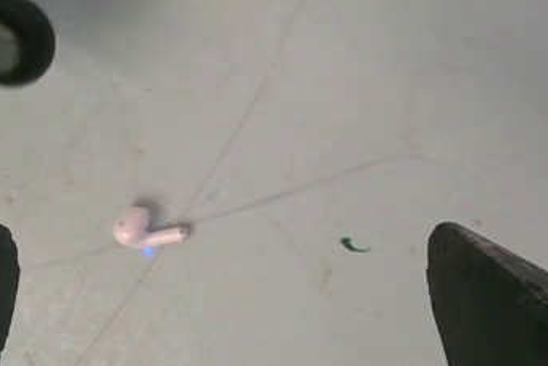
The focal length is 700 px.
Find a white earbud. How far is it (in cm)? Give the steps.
Position in the image: (132, 232)
Edges: (118, 219), (171, 243)
Size in pixels = √((171 - 118)² + (243 - 219)²) = 58 px
Real size ≈ 2.6 cm
Depth = focal length · real size / size in pixels = 700 · 2.6 / 58 = 31.4 cm
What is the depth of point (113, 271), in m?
0.32
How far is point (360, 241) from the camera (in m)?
0.29
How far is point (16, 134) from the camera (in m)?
0.33
